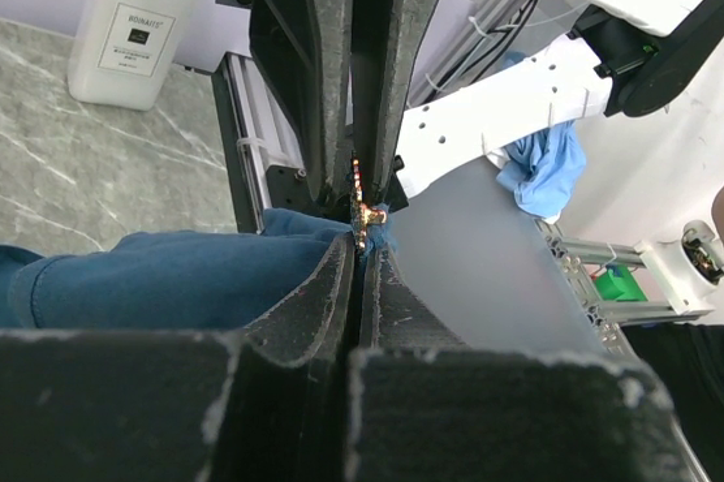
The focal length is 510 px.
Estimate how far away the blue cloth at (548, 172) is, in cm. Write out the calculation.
Actual span ~ 14.2 cm
Opposite edges: (507, 188), (585, 159)
Apparent span = sqrt((585 - 507)**2 + (188 - 159)**2) = 83 px
Depth = focal length * actual span / apparent span = 510 * 14.2 / 83 = 87.3 cm
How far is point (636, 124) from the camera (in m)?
1.441
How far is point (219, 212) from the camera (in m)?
0.490
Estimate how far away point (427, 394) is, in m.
0.032
